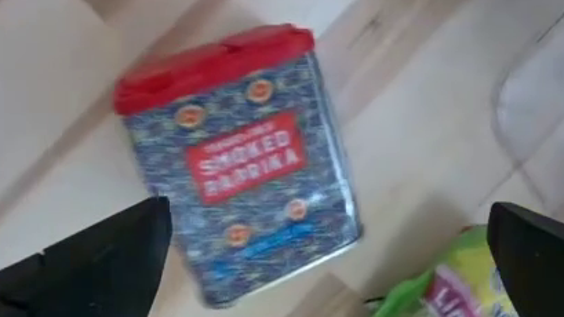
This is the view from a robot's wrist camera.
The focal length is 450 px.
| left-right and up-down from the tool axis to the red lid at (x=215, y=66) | left by 3.3 cm, up by 2.9 cm |
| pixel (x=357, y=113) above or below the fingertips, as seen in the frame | above |
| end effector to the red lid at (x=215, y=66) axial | 3.9 cm |
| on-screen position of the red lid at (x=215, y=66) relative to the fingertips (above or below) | above |
